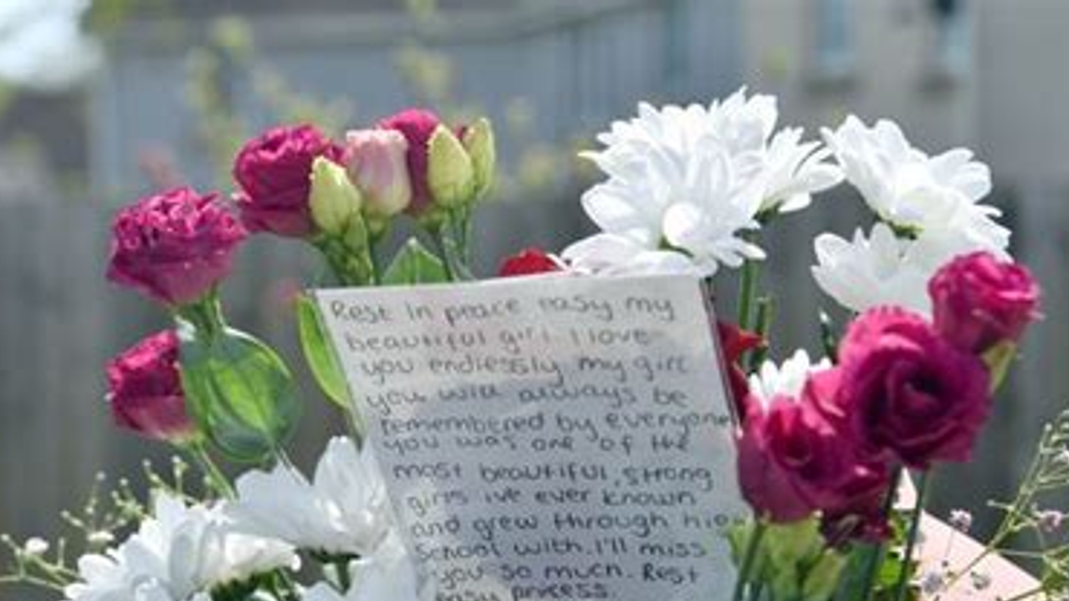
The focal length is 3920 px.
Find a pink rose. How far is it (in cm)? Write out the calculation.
Location: (911, 388)
Edges: (850, 325), (972, 452)
Size in the image = sqrt((972 - 850)**2 + (452 - 325)**2) = 176 px
Physical size ~ 4.0 cm
Distance from the camera = focal length * physical size / size in the image = 3920 * 4.0 / 176 = 89.1 cm
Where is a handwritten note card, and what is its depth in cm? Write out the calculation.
Location: (550, 443)
Edges: (322, 290), (732, 573)
Size in the image = sqrt((732 - 322)**2 + (573 - 290)**2) = 498 px
Physical size ~ 12.4 cm
Distance from the camera = focal length * physical size / size in the image = 3920 * 12.4 / 498 = 97.6 cm
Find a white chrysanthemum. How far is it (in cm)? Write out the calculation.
Location: (694, 186)
Edges: (564, 252), (816, 143)
Size in the image = sqrt((816 - 564)**2 + (252 - 143)**2) = 275 px
Physical size ~ 6.9 cm
Distance from the camera = focal length * physical size / size in the image = 3920 * 6.9 / 275 = 98.4 cm
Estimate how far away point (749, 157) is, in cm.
99.6
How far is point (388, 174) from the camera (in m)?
1.011
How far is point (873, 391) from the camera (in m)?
0.896
